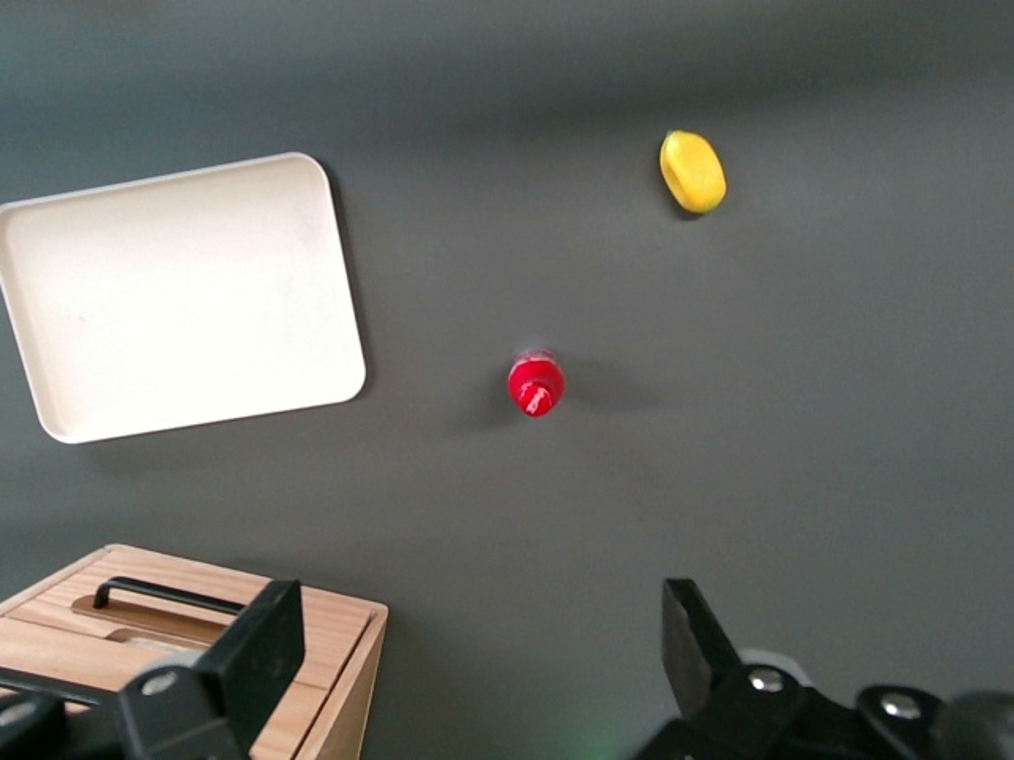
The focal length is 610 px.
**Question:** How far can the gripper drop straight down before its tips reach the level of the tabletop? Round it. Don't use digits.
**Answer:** fifty-one centimetres

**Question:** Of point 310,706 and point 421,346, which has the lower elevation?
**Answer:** point 421,346

